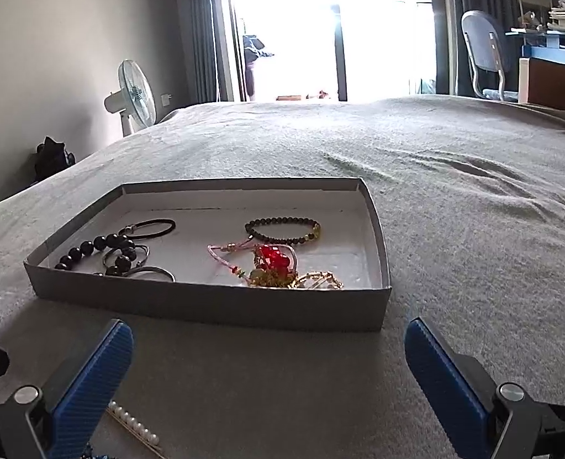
Quick one: the grey bedspread at pixel (491, 210) or the pearl hair clip at pixel (137, 426), which is farther out from the camera? -> The grey bedspread.
Depth reading at the shallow grey tray at pixel (215, 299)? -> Approximately 209 millimeters.
In terms of distance to the camera, which is greater: the spot at (212, 120) or the spot at (342, 384)? -> The spot at (212, 120).
Is the spot at (5, 131) nearer than 700 millimeters to the camera or not? Yes or no? -> No.
How far apart are the shallow grey tray at pixel (215, 299) and the pearl hair clip at pixel (137, 426) in real space, point to point? -> Approximately 93 millimeters.
what depth is the spot at (367, 171) at -> Approximately 470 millimeters.
Determine whether the spot at (484, 31) is positioned farther from the camera than the spot at (298, 259). Yes or no? -> Yes.
